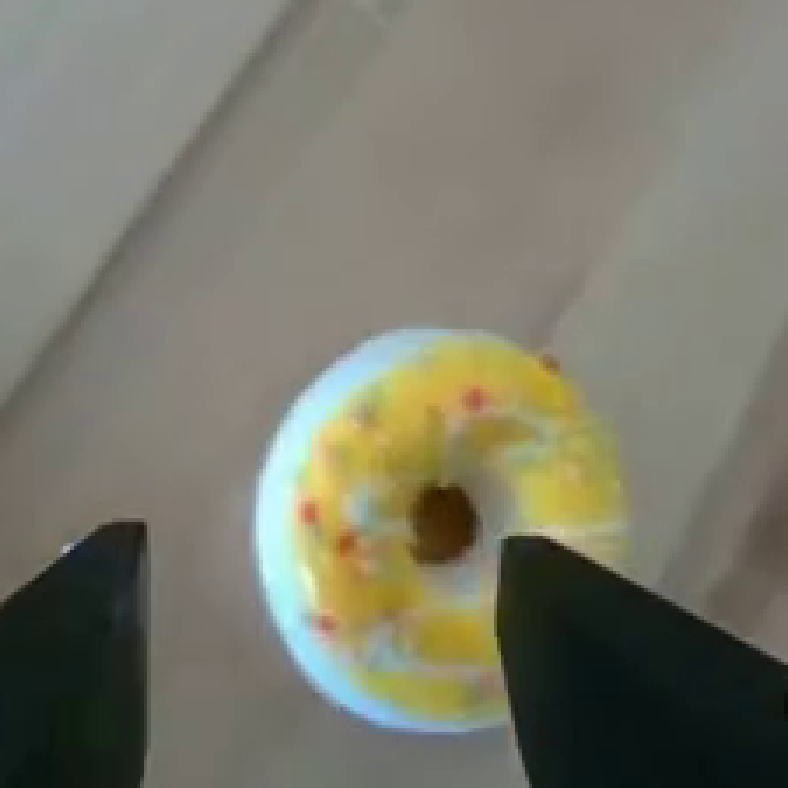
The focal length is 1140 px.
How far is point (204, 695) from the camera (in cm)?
13.5
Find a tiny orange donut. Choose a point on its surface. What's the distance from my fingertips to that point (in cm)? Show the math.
Where the fingertips would meet: pixel (343, 580), depth: about 11.0 cm
Tiny orange donut: pixel (443, 453), depth: about 13.0 cm
Ahead = object depth - fingertip depth = 13.0 - 11.0 = 2.0 cm
Right of the fingertips: about 1.3 cm
Down from the fingertips: about -1.1 cm
Straight-line distance = sqrt(ahead^2 + right^2 + down^2) = sqrt(2.0^2 + 1.3^2 + (-1.1)^2) = 2.6 cm
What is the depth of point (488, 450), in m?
0.13
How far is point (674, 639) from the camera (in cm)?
8.2
